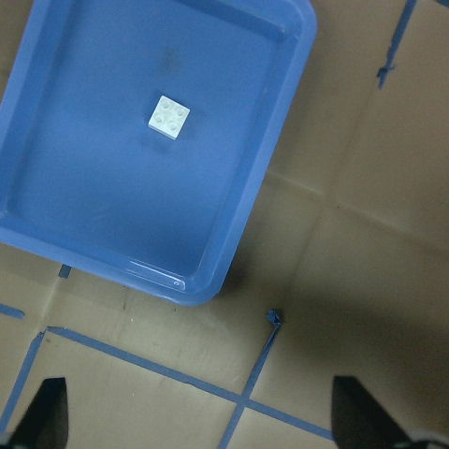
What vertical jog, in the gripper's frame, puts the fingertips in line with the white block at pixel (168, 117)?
It's 0.134 m up.
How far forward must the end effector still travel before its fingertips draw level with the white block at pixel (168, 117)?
Close to 0.288 m.
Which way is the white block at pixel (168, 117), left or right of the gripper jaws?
That's left.
